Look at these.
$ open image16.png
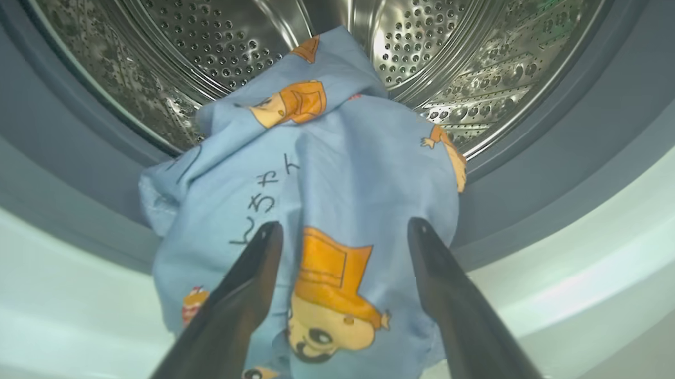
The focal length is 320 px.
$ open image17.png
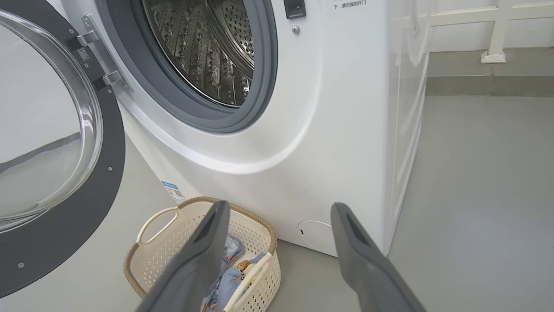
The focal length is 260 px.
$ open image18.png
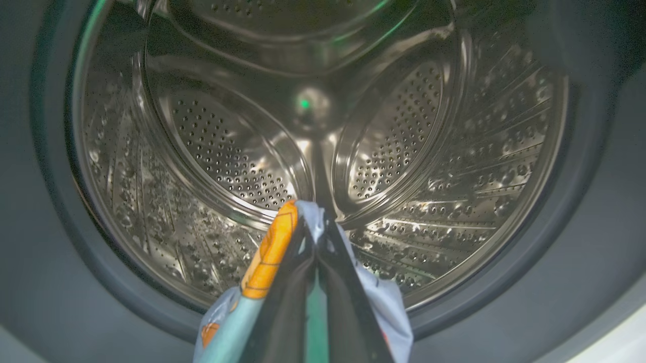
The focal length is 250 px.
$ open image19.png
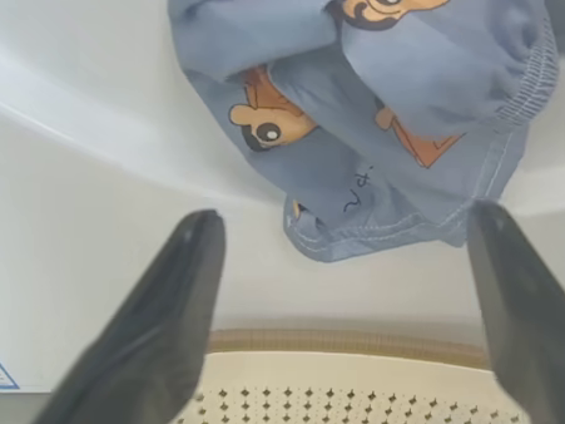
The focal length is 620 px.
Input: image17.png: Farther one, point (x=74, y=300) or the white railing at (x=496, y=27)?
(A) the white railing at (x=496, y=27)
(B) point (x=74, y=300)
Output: (A)
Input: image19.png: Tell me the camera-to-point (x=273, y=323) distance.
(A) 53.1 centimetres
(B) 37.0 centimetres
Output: (B)
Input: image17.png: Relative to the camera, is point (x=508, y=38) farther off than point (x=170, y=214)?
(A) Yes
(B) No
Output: (A)
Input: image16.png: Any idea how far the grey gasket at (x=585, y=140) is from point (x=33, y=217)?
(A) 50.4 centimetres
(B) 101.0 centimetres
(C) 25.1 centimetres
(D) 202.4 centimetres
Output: (C)
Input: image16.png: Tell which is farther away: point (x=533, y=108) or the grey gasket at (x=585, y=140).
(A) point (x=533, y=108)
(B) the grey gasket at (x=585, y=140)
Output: (A)
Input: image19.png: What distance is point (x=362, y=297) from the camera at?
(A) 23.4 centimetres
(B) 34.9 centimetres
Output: (B)
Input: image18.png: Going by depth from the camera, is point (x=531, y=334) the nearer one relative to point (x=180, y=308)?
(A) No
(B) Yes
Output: (B)
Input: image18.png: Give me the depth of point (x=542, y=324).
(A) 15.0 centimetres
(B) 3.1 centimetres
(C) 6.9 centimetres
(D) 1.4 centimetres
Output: (A)
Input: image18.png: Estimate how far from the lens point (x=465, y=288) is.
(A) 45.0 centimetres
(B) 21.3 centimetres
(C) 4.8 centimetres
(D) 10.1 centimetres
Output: (B)
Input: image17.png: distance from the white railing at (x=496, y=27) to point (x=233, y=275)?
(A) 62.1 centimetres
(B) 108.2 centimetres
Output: (B)
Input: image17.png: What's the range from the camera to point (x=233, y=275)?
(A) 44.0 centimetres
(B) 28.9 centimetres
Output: (A)
